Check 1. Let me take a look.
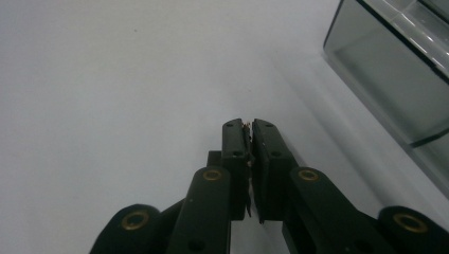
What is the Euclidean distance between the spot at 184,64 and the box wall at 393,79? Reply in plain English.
Straight line: 10.3 centimetres.
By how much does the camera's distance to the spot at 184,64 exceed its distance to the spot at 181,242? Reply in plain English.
9.0 centimetres behind.
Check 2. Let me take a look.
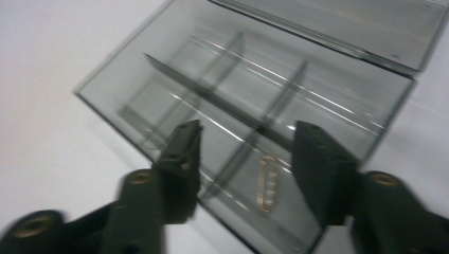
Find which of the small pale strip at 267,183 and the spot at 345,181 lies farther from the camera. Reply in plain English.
Probably the small pale strip at 267,183.
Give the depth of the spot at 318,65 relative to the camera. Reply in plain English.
18.7 centimetres, roughly.
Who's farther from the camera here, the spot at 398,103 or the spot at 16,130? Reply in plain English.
The spot at 16,130, I'd say.
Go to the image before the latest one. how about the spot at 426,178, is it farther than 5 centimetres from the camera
yes
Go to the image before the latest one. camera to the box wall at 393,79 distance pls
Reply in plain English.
Roughly 8.9 centimetres from the viewpoint.
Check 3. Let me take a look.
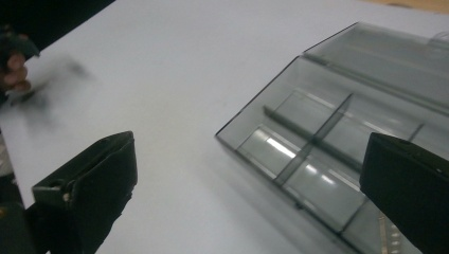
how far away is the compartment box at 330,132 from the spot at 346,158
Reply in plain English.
It comes to 3.1 centimetres.
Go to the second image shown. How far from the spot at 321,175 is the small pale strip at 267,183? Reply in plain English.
Roughly 8.5 centimetres.
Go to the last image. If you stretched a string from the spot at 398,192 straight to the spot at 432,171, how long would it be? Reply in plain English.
Estimated: 1.4 centimetres.
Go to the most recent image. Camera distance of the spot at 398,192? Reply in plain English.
It's about 7.2 centimetres away.
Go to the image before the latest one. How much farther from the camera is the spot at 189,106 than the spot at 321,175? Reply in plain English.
11.8 centimetres behind.
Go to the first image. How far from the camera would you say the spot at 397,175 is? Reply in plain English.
Roughly 10.3 centimetres.
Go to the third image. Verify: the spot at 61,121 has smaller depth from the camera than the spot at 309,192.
no
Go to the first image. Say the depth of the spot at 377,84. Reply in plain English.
Roughly 9.9 centimetres from the viewpoint.
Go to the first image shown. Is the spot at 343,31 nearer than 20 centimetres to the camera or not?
yes
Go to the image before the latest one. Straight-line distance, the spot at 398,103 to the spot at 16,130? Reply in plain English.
Just about 33.6 centimetres.
